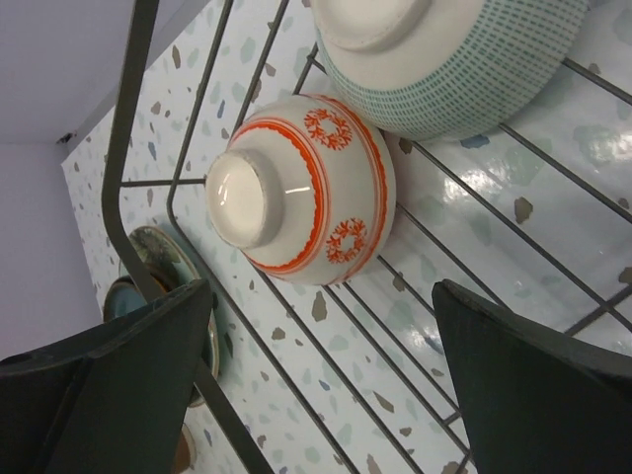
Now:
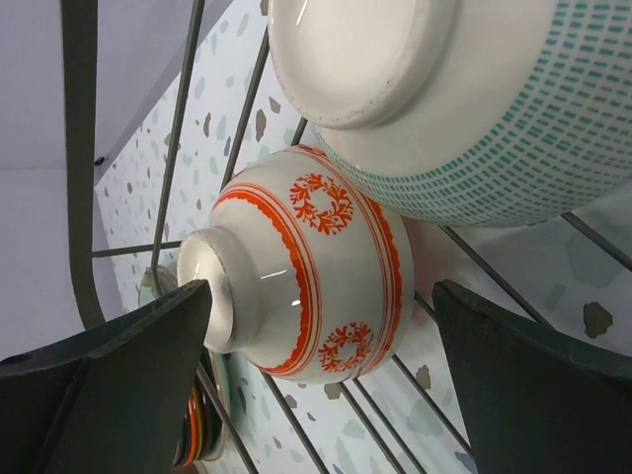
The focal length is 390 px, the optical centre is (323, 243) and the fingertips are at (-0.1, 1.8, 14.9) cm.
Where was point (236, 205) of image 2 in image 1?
[260, 133]
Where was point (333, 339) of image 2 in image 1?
[338, 231]
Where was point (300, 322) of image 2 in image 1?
[313, 217]
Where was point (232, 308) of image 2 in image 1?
[262, 205]
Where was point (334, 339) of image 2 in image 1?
[338, 231]
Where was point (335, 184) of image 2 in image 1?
[337, 116]
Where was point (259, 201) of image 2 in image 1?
[279, 128]
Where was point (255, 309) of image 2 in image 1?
[278, 212]
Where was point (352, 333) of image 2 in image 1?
[351, 226]
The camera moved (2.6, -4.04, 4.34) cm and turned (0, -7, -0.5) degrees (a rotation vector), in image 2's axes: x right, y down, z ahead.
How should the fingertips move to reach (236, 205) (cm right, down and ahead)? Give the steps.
In image 1: (260, 133)
Lens distortion: small
With the camera's turn undone = (260, 133) rotated by (0, 7, 0.5) degrees = (309, 134)
Parallax in x = 309 − 236 = 73 px
Pixels from centre = 309 − 323 = -14 px
Depth = (focal length × move right − pixels from centre × move ahead) ÷ parallax = (390 × 2.6 − (-14) × 4.34) ÷ 73 = (1014 − (-60.76)) ÷ 73 = 1074.76 ÷ 73 = 14.7 cm
Right of the camera = (x − centre x) × depth ÷ focal length = (236 − 323) × 14.7 ÷ 390 = -3.3 cm
Down from the camera = (y − centre y) × depth ÷ focal length = (205 − 243) × 14.7 ÷ 390 = -1.4 cm
From the fingertips = (right, down, depth) − fingertips = (-3.3, -1.4, 14.7) − (-0.1, 1.8, 14.9) = (-3.2, -3.2, -0.2) cm
Between the fingers? no
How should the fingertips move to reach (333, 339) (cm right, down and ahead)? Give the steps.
In image 1: (338, 231)
Lens distortion: small
With the camera's turn undone = (338, 231) rotated by (0, 7, 0.5) degrees = (386, 231)
Parallax in y = 231 − 339 = -108 px
Pixels from centre = 231 − 243 = -12 px
Depth = (focal length × move down − pixels from centre × move ahead) ÷ parallax = (390 × (-4.04) − (-12) × 4.34) ÷ (-108) = (-1575.6 − (-52.08)) ÷ (-108) = -1523.52 ÷ (-108) = 14.1 cm
Right of the camera = (x − centre x) × depth ÷ focal length = (333 − 323) × 14.1 ÷ 390 = 0.4 cm
Down from the camera = (y − centre y) × depth ÷ focal length = (339 − 243) × 14.1 ÷ 390 = 3.5 cm
From the fingertips = (right, down, depth) − fingertips = (0.4, 3.5, 14.1) − (-0.1, 1.8, 14.9) = (0.5, 1.7, -0.8) cm
Between the fingers? yes
